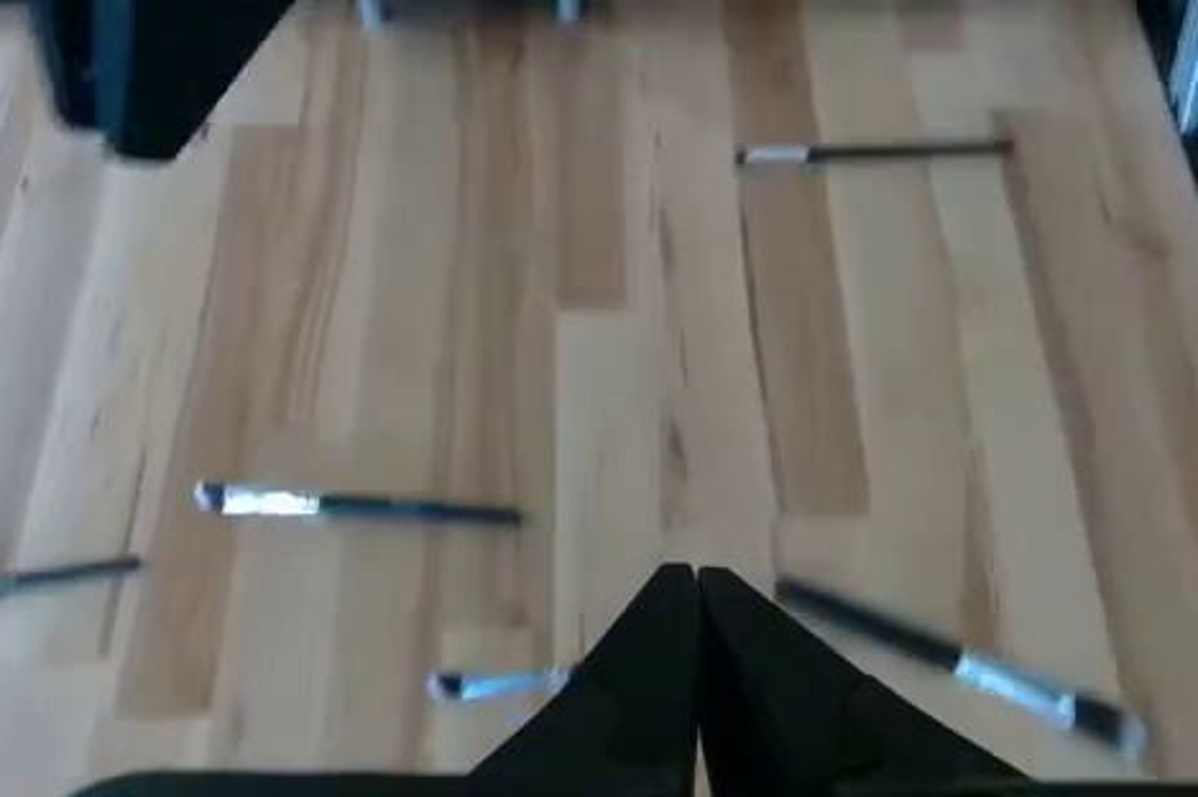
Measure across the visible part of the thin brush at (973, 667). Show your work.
Physical span ≈ 15.0 cm
Edges: (777, 585), (1146, 741)
Span in the image = √((1146 - 777)² + (741 - 585)²) = 401 px
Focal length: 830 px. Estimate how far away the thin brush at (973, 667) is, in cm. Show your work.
Distance = focal length · physical span / span in the image = 830 · 15.0 / 401 = 31.0 cm
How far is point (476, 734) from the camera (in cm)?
31.4
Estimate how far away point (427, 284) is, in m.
0.39
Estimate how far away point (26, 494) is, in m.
0.35
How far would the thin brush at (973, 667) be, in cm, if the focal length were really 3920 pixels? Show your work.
Distance = focal length · physical span / span in the image = 3920 · 15.0 / 401 = 146.6 cm
